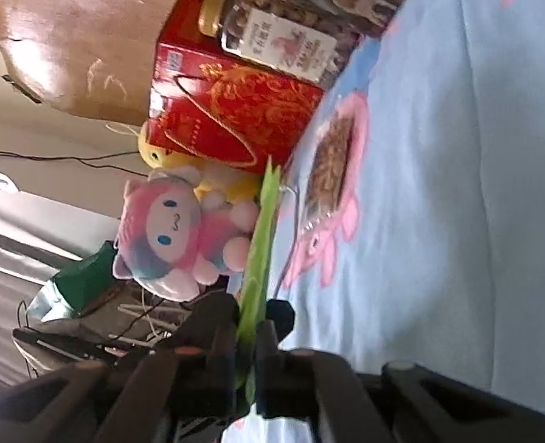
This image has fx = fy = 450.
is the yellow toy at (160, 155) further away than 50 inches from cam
No.
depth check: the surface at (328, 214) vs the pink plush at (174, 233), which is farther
The pink plush at (174, 233).
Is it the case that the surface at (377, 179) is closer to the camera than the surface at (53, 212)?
Yes.
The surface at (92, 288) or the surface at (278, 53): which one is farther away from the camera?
The surface at (92, 288).
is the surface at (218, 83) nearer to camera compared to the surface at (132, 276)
Yes.
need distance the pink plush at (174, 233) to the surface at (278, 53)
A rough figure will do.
Roughly 11 inches.
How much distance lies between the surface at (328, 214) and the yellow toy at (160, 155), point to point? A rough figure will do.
Roughly 16 inches.
